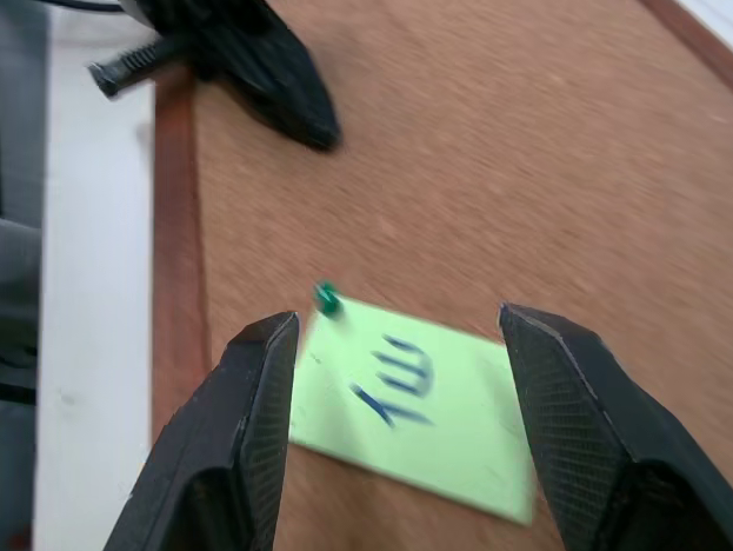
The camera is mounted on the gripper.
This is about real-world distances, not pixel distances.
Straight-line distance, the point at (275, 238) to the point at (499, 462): 106 mm.
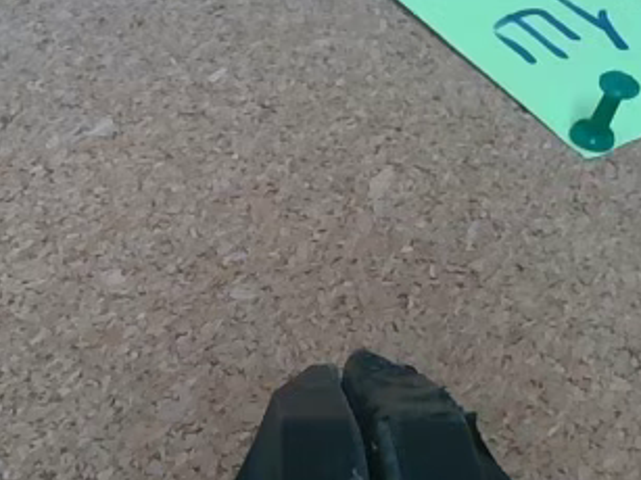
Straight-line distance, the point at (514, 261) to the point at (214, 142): 54 mm.
